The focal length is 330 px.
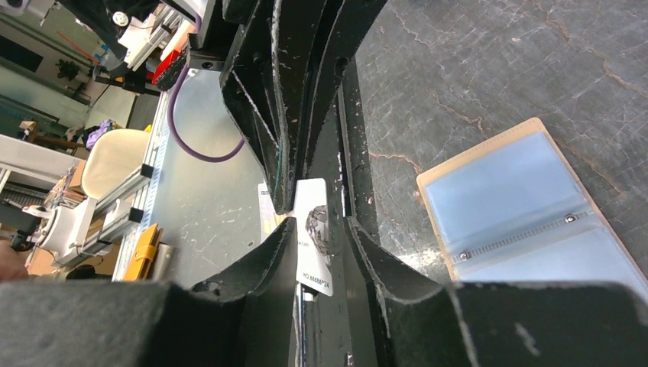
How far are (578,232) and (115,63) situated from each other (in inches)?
70.52

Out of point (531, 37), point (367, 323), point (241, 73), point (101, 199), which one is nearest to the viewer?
point (367, 323)

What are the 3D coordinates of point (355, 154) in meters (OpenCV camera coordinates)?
(0.037, -0.034, 0.368)

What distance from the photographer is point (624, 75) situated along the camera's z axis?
226mm

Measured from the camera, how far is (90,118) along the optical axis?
5.218m

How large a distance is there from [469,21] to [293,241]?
0.319 meters

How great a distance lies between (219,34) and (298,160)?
0.079 meters

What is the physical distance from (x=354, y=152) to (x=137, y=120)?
4.732 meters

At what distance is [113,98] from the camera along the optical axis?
17.437ft

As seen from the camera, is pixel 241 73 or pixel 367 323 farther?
pixel 241 73

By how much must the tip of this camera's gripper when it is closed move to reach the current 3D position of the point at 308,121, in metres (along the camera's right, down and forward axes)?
(-0.006, -0.048, 0.010)

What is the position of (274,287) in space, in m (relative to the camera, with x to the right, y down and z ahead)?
(-0.011, 0.024, 0.078)

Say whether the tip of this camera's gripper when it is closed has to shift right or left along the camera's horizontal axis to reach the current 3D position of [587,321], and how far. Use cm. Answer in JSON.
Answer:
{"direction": "right", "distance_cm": 2.7}

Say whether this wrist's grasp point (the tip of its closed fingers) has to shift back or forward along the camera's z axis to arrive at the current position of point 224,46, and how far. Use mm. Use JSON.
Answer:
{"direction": "forward", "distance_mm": 31}

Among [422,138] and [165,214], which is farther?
[165,214]

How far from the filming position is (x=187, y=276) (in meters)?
0.490

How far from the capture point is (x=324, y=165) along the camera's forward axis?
1.274 feet

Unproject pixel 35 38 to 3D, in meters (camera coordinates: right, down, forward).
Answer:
(-4.065, -2.071, 4.638)

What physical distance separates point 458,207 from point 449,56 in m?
0.163

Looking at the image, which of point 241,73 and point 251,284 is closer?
point 251,284

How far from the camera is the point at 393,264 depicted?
8.9 centimetres

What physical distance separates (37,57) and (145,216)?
578.8 centimetres

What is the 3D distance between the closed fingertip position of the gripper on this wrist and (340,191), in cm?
20.7

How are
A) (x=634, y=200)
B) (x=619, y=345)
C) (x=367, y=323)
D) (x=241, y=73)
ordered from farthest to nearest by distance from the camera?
(x=634, y=200)
(x=241, y=73)
(x=367, y=323)
(x=619, y=345)

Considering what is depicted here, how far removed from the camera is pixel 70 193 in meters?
2.651

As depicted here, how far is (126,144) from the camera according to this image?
51.87 inches

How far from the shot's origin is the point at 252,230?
1.401 ft
